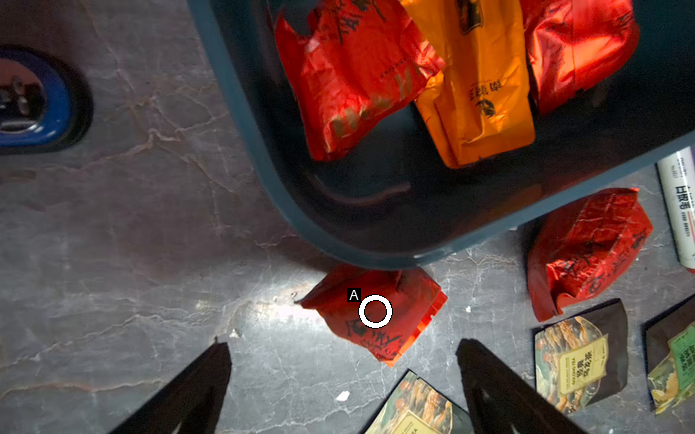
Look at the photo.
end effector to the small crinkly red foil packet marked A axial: 1.3 cm
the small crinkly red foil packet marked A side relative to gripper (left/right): right
